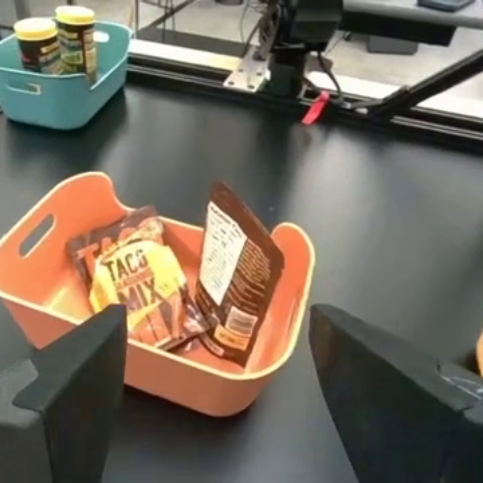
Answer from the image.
end effector approach distance the pink bin located at (35, 281): 8.2 in
left or right from the gripper to the packet located at (240, 254): Right
end effector approach distance the packet located at (240, 254): 6.2 in
the pink bin located at (35, 281) lateral offset from the fingertips: Left: 4.8 in
